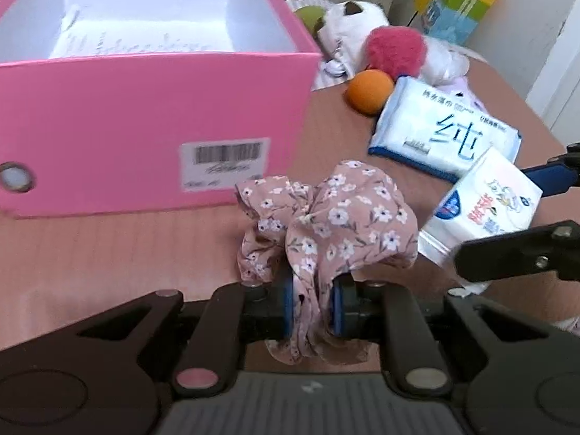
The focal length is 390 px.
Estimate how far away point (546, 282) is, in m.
0.260
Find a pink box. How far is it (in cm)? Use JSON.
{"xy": [137, 72], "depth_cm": 16.2}
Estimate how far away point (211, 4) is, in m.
0.412
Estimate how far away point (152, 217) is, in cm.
22.9
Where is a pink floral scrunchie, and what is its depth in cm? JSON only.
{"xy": [347, 223], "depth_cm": 12.5}
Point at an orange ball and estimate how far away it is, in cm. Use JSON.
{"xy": [370, 88], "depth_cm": 34.1}
